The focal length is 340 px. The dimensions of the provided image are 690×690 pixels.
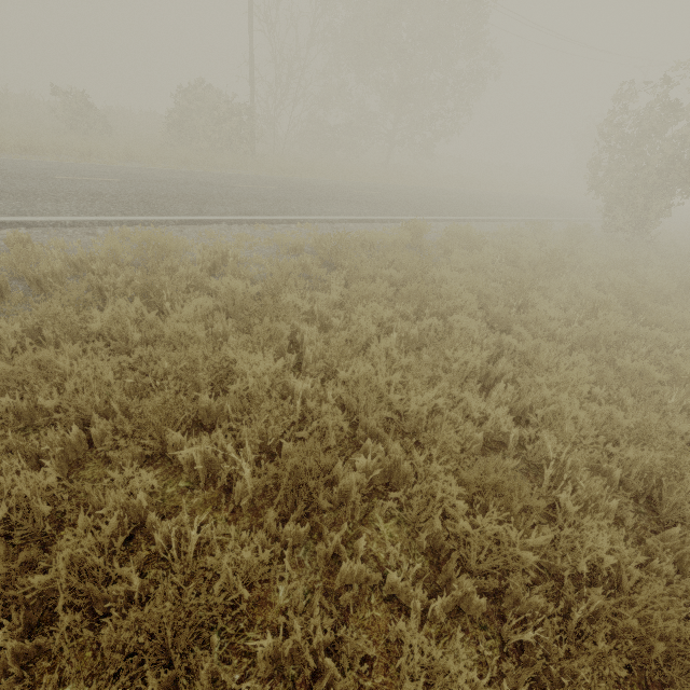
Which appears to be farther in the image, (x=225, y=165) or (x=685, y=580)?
(x=225, y=165)

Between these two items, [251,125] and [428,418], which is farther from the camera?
[251,125]

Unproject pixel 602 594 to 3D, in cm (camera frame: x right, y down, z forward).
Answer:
(195, 190, 262)

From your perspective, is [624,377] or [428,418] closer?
[428,418]

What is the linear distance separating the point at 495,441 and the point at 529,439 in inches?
18.1

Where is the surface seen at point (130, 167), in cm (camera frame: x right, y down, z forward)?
(-776, -643, 1252)

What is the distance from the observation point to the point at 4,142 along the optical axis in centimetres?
1288

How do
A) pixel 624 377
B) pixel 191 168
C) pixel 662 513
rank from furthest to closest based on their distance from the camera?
pixel 191 168 → pixel 624 377 → pixel 662 513

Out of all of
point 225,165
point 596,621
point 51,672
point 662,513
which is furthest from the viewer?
point 225,165

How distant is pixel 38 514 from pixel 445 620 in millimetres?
2936

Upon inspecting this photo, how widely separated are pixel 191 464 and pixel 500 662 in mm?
2609

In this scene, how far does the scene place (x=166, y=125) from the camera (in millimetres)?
18844

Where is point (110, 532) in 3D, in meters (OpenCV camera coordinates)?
(-1.49, 1.19, 2.19)

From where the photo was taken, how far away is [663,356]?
558cm

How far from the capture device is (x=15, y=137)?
13.8m

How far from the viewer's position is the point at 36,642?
6.13ft

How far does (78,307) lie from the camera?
14.4 feet

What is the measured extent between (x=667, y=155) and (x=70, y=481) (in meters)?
17.8

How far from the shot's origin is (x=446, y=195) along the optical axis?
701 inches

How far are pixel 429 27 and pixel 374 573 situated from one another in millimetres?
33209

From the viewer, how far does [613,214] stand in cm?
1341

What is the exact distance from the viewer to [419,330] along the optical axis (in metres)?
5.33
